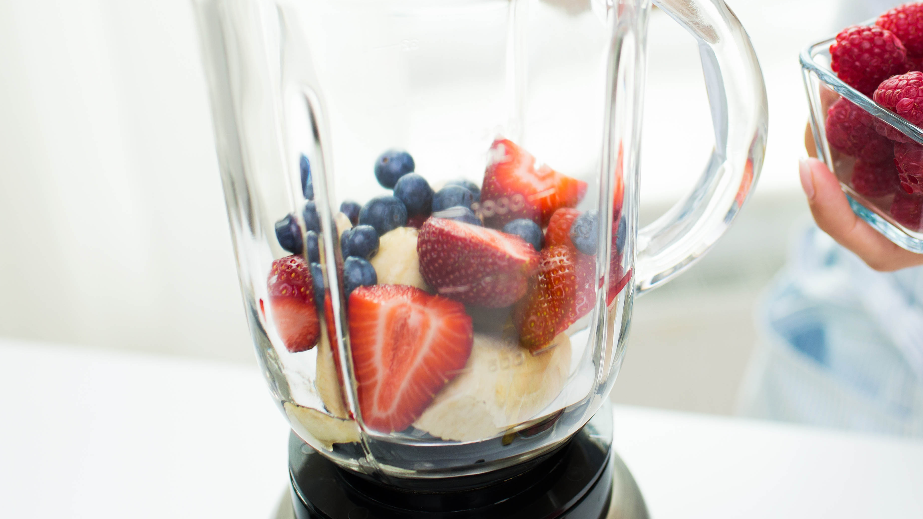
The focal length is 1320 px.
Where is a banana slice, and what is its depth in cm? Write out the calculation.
Pixel: (497, 389)
Edge pixels: (421, 429), (571, 348)
Apparent size = sqrt((571 - 421)^2 + (429 - 348)^2) = 170 px
Real size: about 4.9 cm
Depth = focal length * real size / apparent size = 1320 * 4.9 / 170 = 38.0 cm
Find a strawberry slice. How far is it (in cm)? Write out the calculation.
Pixel: (404, 351)
Edge pixels: (384, 431), (418, 289)
Apparent size = sqrt((418 - 384)^2 + (431 - 289)^2) = 146 px
Real size: about 4.1 cm
Depth = focal length * real size / apparent size = 1320 * 4.1 / 146 = 37.1 cm
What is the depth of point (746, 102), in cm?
42.4
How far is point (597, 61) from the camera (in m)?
0.387
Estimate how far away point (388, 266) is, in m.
0.376
